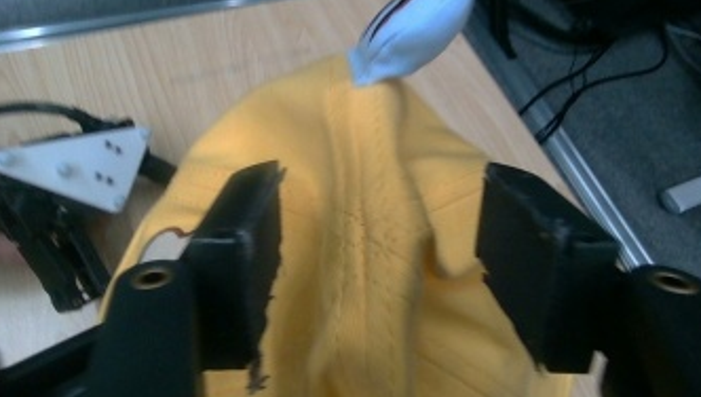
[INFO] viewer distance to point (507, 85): 1.38 m
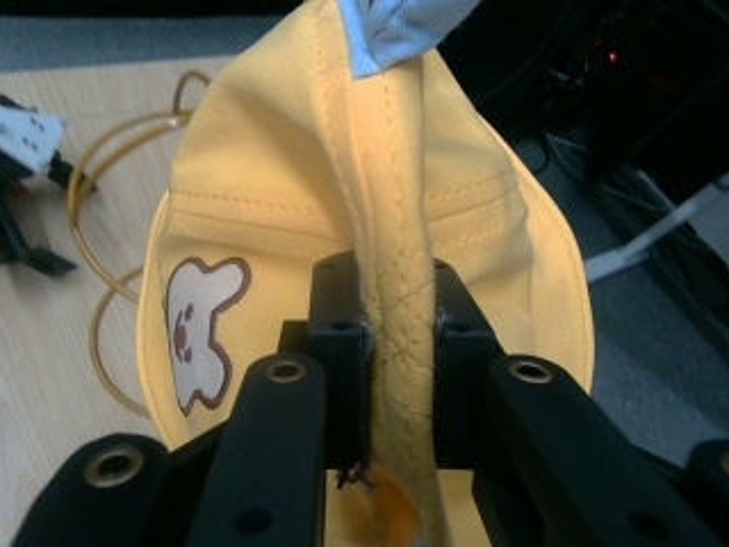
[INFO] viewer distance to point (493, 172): 0.14 m
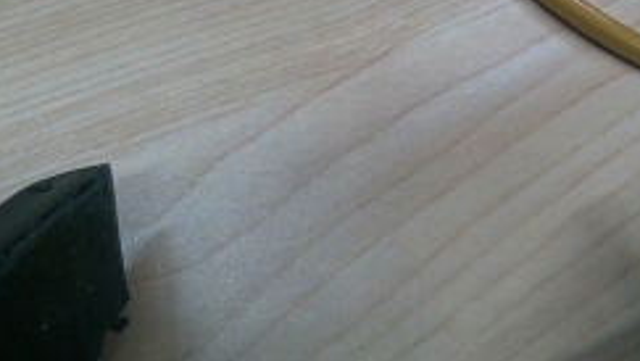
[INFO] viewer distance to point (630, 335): 0.09 m
